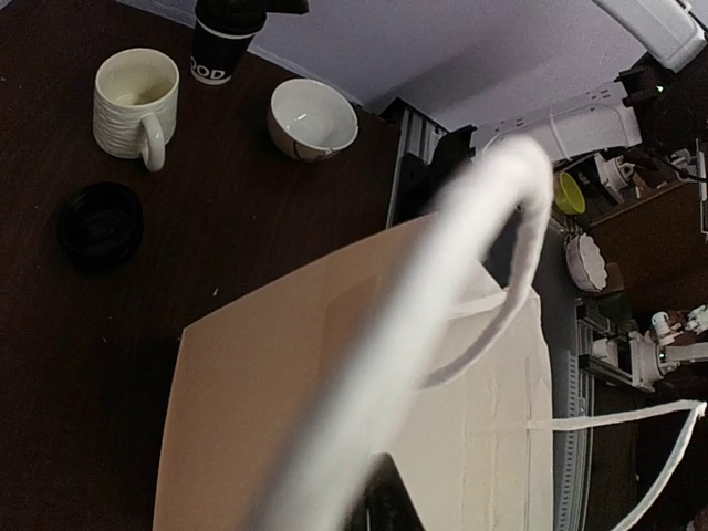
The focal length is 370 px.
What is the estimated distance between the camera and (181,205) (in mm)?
368

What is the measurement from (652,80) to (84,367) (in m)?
0.61

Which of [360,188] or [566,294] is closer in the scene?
[360,188]

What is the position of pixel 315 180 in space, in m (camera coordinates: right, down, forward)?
(-0.062, -0.125, 0.471)

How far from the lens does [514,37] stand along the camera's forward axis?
1.537 feet

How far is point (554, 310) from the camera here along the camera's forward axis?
0.67 metres

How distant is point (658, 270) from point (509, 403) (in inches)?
111.52

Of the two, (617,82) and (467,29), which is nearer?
(617,82)

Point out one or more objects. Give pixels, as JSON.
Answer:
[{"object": "white handle", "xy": [443, 299]}]

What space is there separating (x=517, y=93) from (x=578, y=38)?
0.15 metres

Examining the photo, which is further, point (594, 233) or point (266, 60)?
point (594, 233)

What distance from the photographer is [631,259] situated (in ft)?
7.73

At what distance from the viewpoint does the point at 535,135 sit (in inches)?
13.81

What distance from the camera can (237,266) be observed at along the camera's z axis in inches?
15.08

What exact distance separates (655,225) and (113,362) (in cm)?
311.5

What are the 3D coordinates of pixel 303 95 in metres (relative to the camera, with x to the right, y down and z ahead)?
(-0.078, -0.235, 0.440)

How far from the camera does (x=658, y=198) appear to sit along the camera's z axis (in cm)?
219.2

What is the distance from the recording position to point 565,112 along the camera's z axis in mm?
326
